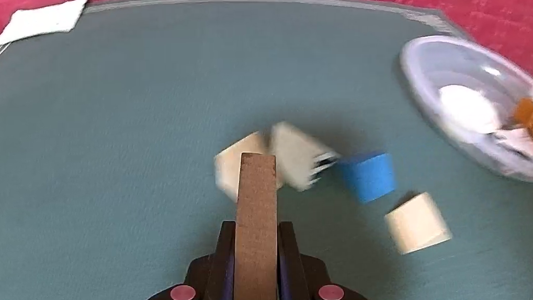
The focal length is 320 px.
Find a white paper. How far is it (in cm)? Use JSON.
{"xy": [53, 18], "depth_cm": 38.3}
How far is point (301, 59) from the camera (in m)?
0.325
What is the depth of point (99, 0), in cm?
44.2
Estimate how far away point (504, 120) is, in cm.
27.6
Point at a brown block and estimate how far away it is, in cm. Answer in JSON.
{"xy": [257, 184], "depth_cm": 11.4}
